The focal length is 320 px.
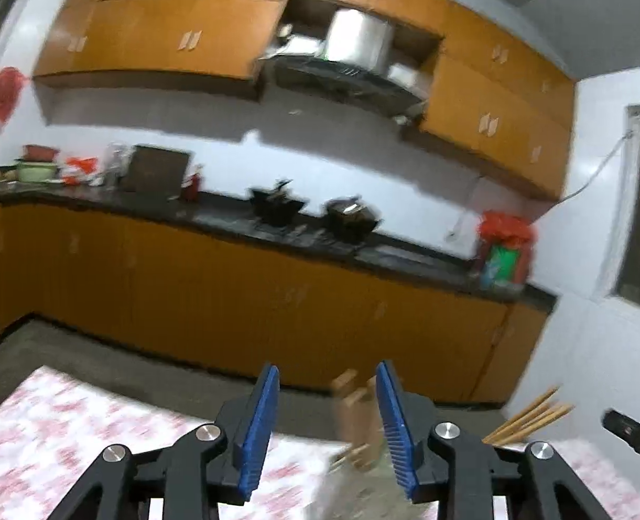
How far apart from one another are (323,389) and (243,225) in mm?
924

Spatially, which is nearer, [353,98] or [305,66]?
[305,66]

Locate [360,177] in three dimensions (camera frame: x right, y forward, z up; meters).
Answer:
(0.250, 1.960, 0.512)

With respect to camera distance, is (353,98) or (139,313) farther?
(353,98)

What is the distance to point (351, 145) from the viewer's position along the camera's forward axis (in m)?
1.915

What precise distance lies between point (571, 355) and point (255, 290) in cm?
178.5

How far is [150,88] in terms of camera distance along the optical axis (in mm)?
1693

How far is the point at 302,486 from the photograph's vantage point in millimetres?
348

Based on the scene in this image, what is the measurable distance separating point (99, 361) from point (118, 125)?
4.866 feet

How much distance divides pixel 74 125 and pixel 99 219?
1.109m

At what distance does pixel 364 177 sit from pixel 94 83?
196.4 centimetres

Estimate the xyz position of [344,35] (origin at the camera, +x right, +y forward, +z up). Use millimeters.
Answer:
(123, 1476, 1251)

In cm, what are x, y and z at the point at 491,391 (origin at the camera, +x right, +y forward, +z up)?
(108.9, 172.1, -81.2)

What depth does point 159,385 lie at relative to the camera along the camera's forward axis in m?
1.321

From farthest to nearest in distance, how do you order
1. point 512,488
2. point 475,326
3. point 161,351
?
point 475,326 > point 161,351 > point 512,488

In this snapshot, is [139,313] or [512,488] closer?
[512,488]

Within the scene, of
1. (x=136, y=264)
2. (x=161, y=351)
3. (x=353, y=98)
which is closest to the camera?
(x=136, y=264)

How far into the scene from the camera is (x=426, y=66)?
165.6cm

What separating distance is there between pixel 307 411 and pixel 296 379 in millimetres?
177

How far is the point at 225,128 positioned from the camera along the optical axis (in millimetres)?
1817

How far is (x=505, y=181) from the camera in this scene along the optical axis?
6.409ft

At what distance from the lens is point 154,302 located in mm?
1406

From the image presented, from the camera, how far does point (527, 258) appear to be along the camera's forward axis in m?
1.884
